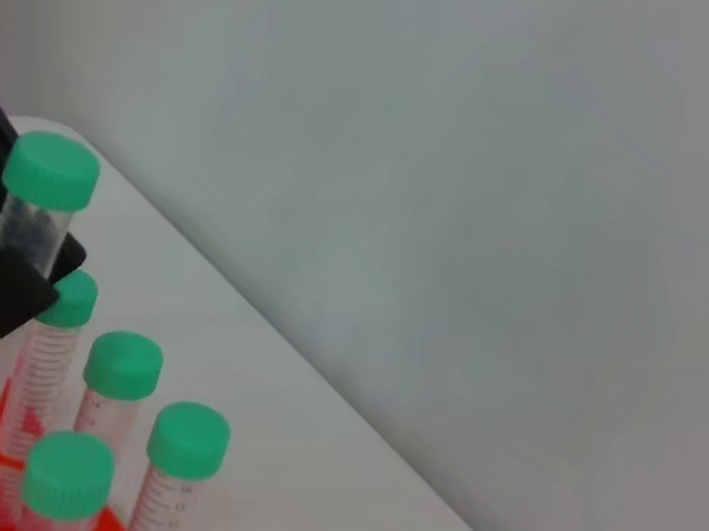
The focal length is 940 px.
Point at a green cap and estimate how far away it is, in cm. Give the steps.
Location: (190, 435)
Opposite edges: (176, 477), (201, 405)
Size in the image = √((201 − 176)² + (477 − 405)²) = 76 px
Real size ≈ 1.9 cm
Depth = focal length × real size / size in the image = 940 × 1.9 / 76 = 23.5 cm
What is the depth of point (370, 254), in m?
0.52
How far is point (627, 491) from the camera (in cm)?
42.2
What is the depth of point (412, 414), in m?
0.51
